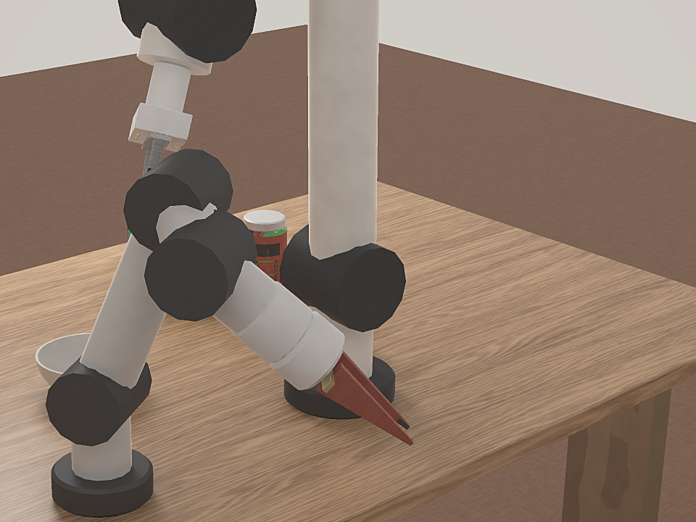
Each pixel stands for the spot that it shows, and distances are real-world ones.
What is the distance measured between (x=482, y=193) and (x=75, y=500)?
4195mm

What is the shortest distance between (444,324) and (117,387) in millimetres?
701

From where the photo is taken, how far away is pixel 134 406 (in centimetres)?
175.0

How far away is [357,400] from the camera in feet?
5.344

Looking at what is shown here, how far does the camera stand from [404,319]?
2310mm

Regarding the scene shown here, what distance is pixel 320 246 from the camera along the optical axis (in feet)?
6.407

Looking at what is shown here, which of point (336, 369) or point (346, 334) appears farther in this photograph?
point (346, 334)

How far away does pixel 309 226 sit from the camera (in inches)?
77.77

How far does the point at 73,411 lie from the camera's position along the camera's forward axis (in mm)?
1718

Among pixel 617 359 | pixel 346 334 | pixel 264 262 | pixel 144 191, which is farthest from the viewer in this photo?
pixel 264 262

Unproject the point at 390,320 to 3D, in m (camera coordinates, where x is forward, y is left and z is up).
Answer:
(2.303, -0.061, -0.086)

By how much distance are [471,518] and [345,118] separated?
1890mm

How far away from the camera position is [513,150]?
20.913ft

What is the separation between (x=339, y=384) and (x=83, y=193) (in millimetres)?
4214

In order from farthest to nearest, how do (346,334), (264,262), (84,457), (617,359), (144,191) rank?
1. (264,262)
2. (617,359)
3. (346,334)
4. (84,457)
5. (144,191)

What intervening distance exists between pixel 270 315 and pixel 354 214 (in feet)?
1.232

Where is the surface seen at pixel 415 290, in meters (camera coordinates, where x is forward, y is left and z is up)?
(2.419, -0.103, -0.045)

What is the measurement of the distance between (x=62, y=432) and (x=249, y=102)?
5307mm

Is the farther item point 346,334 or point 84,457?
point 346,334

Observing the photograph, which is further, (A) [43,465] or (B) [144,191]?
(A) [43,465]

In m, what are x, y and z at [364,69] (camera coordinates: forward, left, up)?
(1.870, -0.019, 0.225)

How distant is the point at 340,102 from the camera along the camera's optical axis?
1877 millimetres

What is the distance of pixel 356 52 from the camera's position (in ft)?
6.096
